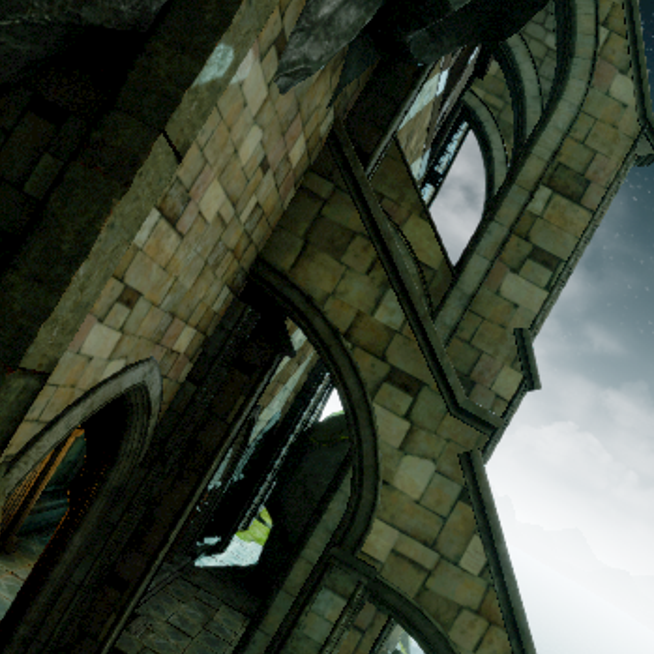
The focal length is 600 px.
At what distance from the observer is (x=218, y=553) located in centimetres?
2098

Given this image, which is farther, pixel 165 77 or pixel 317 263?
pixel 317 263

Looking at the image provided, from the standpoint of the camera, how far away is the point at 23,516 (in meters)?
13.6

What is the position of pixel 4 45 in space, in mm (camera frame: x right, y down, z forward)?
(-2662, -2297, 5474)

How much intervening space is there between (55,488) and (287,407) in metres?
7.93

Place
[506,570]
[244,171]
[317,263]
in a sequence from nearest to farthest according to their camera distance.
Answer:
[244,171] < [506,570] < [317,263]

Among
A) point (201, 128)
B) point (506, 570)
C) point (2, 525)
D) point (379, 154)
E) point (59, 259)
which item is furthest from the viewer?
point (2, 525)

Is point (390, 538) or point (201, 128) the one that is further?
point (390, 538)

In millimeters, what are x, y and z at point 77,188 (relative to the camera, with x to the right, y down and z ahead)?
(-2173, -1181, 5597)

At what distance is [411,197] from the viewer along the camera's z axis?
14.1 metres

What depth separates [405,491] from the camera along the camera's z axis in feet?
29.0

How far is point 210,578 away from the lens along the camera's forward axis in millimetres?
18318

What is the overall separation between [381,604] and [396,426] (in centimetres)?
272

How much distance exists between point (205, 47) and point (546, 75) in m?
16.2

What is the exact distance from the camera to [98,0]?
549 centimetres

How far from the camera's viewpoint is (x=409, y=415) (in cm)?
904

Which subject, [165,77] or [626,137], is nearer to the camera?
[165,77]

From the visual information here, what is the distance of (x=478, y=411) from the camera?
28.9 feet

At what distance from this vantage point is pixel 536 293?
13512mm

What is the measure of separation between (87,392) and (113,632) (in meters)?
4.64

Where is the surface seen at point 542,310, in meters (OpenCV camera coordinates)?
(4.88, -0.33, 13.35)

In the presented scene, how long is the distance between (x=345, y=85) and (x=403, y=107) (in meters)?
1.35

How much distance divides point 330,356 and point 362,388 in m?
0.70
